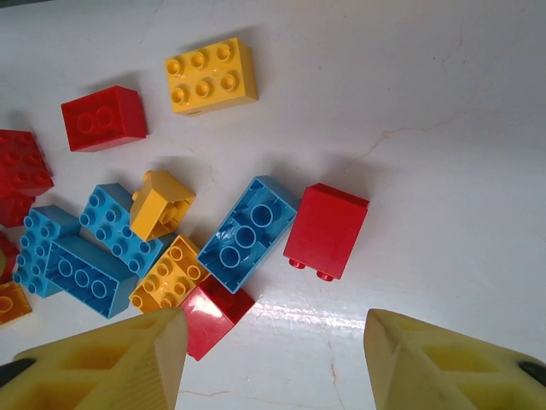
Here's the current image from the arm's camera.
In the picture, if the long blue brick at 49,222 slid a little to the left, would the sideways gap between the long blue brick at 49,222 and the yellow brick at 209,79 widen?

yes

Seen from the camera, is the motion left or right when the hand shifts sideways from where the long blue brick at 49,222 is to where the yellow brick at 209,79 is?

right

Reading the photo row by row from the top, which of the long blue brick at 49,222 or the yellow brick at 209,79 would you reach first?

the yellow brick

If the picture were mirrored top-to-bottom, would the yellow brick at 209,79 then sit nearer the top edge than the long blue brick at 49,222?

no

